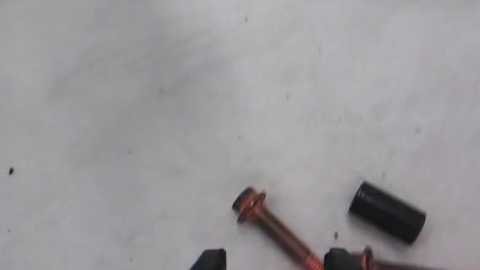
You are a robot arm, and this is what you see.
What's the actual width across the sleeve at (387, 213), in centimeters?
1.8
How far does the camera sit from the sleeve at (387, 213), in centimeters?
20.0
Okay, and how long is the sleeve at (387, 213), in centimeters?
3.5
